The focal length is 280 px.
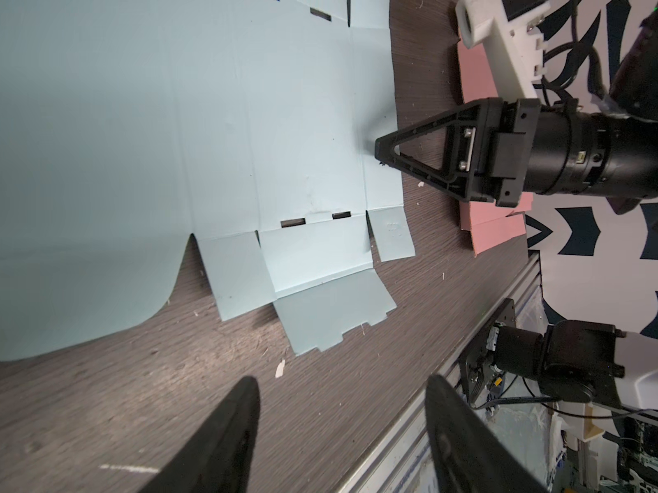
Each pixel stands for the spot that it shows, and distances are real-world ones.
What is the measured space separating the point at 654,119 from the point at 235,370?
0.296m

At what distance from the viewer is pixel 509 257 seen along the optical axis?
1.638 ft

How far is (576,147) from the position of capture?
7.06 inches

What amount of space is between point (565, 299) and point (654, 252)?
0.574 feet

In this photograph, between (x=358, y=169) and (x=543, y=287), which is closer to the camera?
(x=358, y=169)

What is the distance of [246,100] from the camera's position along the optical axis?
0.175 m

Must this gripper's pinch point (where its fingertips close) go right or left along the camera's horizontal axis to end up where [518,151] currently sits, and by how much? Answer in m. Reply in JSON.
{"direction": "right", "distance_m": 0.118}

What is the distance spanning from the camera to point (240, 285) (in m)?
0.172

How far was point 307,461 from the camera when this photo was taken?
0.219 meters

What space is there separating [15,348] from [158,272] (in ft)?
0.182

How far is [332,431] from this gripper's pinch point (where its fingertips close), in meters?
0.169

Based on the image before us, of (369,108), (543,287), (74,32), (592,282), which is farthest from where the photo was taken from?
(543,287)

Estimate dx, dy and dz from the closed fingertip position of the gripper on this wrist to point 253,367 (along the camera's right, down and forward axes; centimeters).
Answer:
(-5.2, 2.7, 9.1)

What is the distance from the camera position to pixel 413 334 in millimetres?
307

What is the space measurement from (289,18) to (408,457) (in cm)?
39.9

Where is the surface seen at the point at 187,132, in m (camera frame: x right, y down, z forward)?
(-0.079, -0.060, 0.155)

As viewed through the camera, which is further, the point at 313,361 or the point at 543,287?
the point at 543,287

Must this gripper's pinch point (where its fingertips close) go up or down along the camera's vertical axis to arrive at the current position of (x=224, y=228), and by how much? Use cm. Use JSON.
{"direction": "up", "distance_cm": 5.8}

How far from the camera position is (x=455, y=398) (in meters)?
0.081

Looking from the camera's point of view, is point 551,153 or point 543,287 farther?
point 543,287

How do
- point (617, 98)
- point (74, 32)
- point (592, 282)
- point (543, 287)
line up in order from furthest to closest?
point (543, 287), point (592, 282), point (617, 98), point (74, 32)

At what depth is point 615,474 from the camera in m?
0.905

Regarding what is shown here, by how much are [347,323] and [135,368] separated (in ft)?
0.448

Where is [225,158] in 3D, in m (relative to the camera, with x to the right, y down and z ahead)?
(-0.063, -0.051, 0.169)

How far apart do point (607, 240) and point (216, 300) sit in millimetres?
712

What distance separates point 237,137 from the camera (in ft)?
0.568

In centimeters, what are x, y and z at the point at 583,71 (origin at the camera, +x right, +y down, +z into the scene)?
(47.2, -30.4, 48.0)
